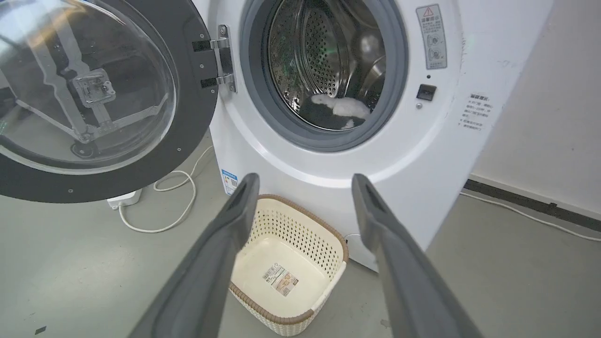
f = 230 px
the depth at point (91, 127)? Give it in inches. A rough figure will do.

Its depth is about 14 inches.

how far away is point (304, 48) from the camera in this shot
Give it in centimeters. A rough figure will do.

I'd estimate 80 centimeters.

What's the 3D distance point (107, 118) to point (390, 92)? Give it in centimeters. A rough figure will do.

That's roughly 46 centimeters.

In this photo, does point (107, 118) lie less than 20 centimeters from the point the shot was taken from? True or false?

false

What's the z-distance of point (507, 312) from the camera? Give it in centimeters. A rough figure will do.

It's 53 centimeters away.

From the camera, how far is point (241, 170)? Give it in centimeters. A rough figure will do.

I'd estimate 68 centimeters.

